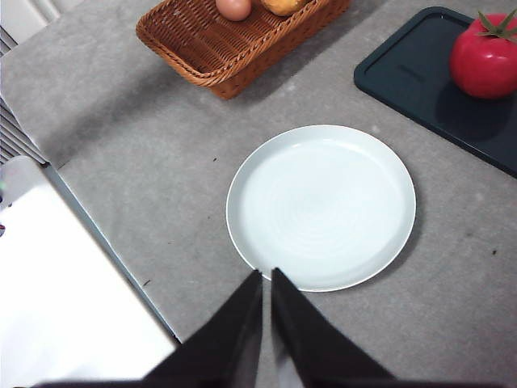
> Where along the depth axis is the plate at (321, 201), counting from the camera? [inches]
Around 14.8 in
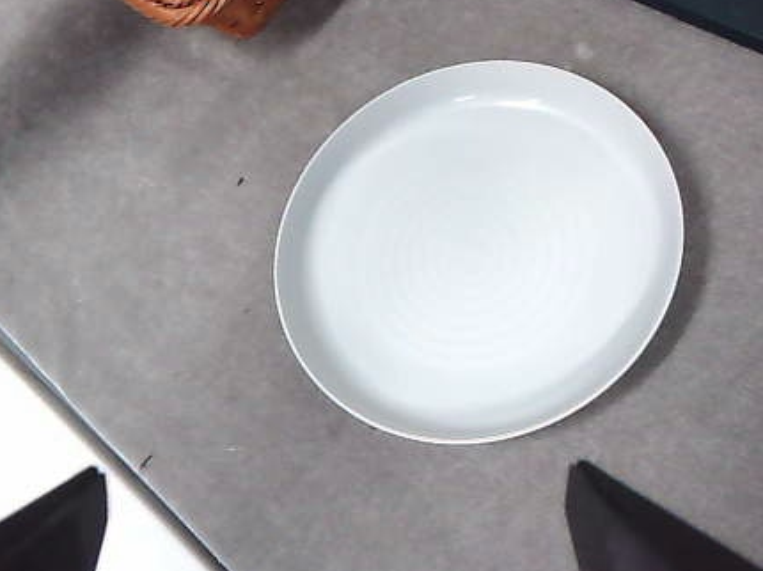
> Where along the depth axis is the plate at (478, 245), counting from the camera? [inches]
Around 14.7 in
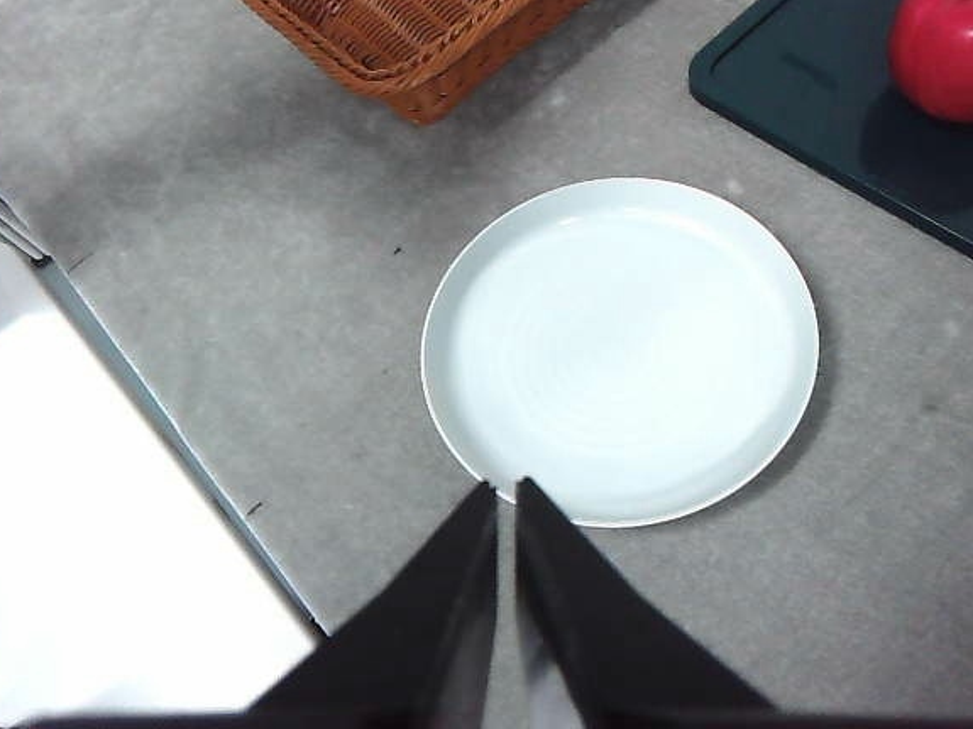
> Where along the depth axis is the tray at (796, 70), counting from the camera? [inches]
Around 17.1 in
